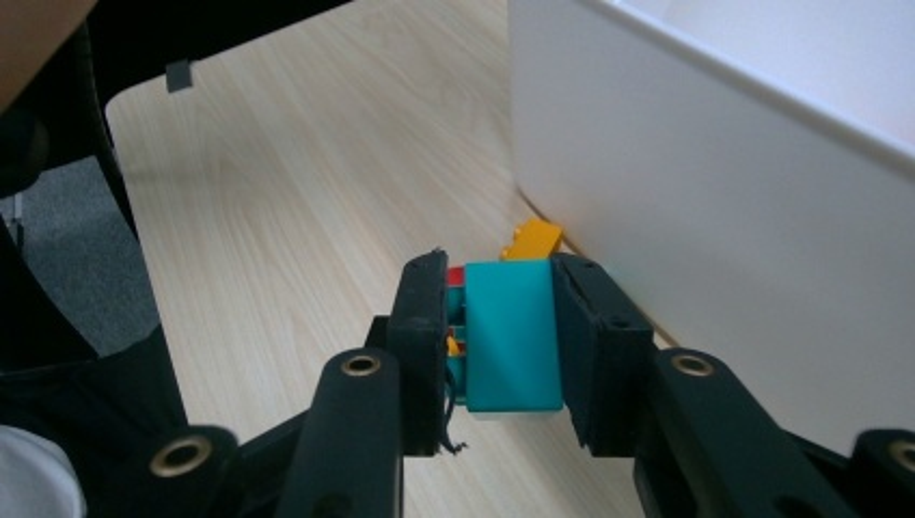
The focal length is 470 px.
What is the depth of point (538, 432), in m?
0.216
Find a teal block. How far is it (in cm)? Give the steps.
Location: (510, 316)
Opposite edges: (511, 262), (514, 411)
Size in pixels = sqrt((514 - 511)**2 + (411 - 262)**2) = 149 px
Physical size ~ 3.0 cm
Distance = focal length * physical size / size in pixels = 470 * 3.0 / 149 = 9.5 cm
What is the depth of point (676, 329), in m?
0.217
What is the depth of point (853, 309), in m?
0.133
